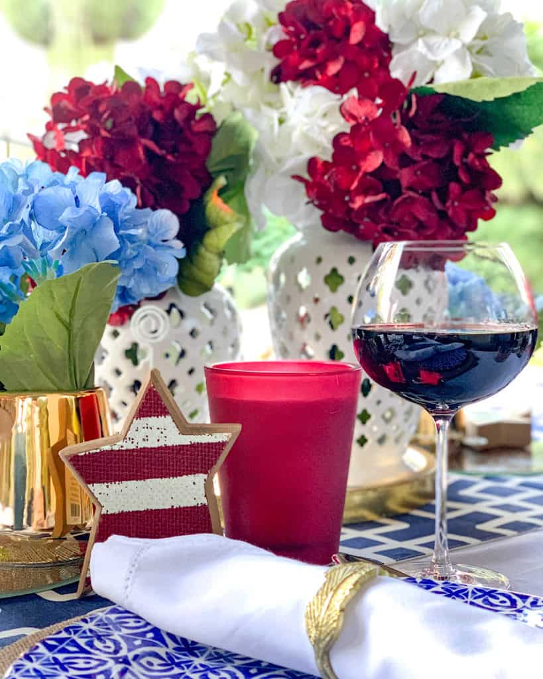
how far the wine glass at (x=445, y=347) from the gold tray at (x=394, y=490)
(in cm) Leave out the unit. 20.4
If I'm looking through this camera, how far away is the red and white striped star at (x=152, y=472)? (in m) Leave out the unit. 0.813
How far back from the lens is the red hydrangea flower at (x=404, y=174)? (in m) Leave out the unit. 0.995
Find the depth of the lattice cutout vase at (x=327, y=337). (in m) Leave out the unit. 1.056
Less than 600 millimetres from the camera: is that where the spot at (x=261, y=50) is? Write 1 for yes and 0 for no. 0
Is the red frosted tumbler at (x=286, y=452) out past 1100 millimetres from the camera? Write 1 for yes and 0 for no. 0
